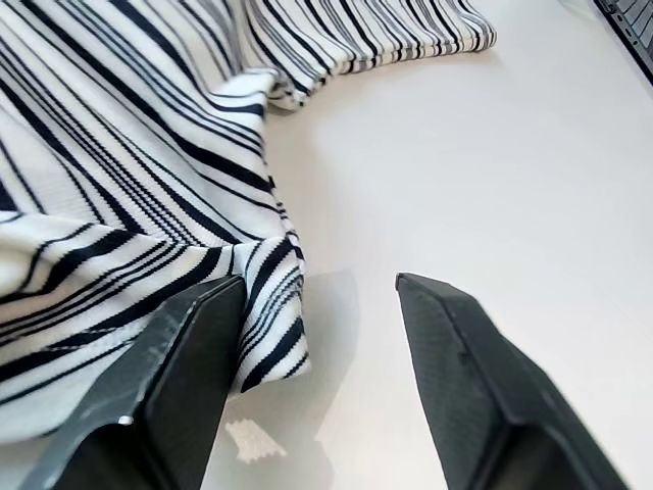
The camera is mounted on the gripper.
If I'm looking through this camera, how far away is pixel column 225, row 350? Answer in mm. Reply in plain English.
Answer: I'd say 79 millimeters.
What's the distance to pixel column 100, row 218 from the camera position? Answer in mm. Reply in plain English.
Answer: Pixel column 100, row 218 sits about 89 millimeters away.
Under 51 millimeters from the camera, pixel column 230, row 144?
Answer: nope
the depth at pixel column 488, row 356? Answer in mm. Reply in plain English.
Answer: About 58 millimeters from the camera.
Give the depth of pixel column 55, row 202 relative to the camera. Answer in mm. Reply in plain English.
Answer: Maybe 82 millimeters.
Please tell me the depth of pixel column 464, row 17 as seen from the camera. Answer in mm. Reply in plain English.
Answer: About 231 millimeters.
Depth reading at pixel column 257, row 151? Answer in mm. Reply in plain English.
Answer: 114 millimeters from the camera.
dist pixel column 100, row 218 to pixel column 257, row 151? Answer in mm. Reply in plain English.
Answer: The distance is about 55 millimeters.
